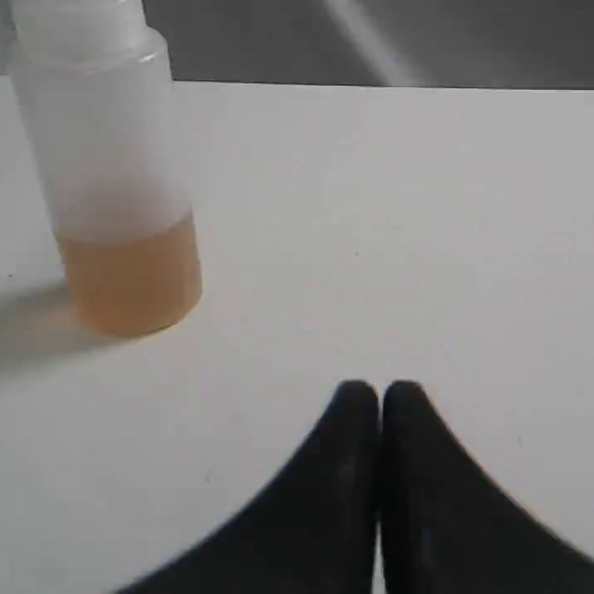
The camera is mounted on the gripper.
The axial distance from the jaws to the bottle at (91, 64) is 22.0 cm.
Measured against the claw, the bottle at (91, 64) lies left.
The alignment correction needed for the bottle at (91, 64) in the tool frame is 12.3 cm left and 3.8 cm up.
